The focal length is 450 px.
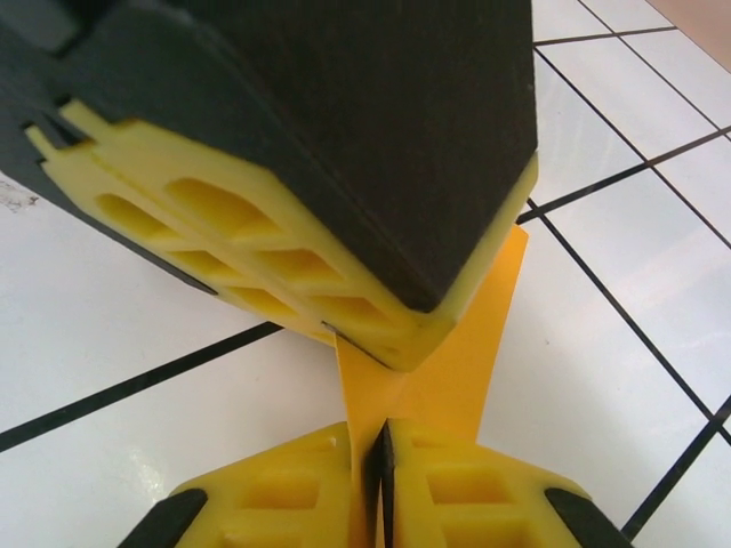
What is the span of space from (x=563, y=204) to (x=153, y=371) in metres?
0.17

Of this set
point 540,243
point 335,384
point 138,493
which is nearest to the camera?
point 138,493

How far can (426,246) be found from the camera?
0.139ft

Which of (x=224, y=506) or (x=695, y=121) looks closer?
(x=224, y=506)

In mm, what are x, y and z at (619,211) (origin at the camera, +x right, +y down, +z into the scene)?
(118, -31, 208)

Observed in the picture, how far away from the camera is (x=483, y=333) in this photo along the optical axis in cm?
14.6

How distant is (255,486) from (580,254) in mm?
161

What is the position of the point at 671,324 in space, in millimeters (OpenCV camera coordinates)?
(122, 18, 179)

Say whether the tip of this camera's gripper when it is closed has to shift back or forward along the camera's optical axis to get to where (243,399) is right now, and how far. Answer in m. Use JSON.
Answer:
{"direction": "forward", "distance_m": 0.021}

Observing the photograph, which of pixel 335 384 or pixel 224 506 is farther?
pixel 335 384

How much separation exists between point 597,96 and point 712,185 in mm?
80

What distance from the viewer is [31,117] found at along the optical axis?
0.128 feet

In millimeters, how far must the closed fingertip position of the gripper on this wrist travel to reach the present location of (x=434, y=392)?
38

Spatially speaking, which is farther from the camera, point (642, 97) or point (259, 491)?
point (642, 97)

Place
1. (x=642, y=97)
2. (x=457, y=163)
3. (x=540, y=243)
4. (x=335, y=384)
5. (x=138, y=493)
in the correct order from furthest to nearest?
(x=642, y=97)
(x=540, y=243)
(x=335, y=384)
(x=138, y=493)
(x=457, y=163)

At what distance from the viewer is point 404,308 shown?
1.92 inches

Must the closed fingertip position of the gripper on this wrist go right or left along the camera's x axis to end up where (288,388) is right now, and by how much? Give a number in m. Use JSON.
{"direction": "left", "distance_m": 0.022}

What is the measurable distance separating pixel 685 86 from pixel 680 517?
11.78 inches

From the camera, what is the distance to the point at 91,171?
0.04 m

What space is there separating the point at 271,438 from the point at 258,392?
0.01m

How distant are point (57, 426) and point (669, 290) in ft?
0.72

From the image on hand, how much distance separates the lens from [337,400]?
121 millimetres

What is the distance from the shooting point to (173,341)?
11.5cm

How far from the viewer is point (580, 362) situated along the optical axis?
15.4cm

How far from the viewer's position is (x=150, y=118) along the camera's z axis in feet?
0.11

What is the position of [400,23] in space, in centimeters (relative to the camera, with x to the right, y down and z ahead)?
(0.3, -2.1, 3.6)

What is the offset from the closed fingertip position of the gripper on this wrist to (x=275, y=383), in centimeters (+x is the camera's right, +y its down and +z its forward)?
(-2.5, -0.7, 2.5)
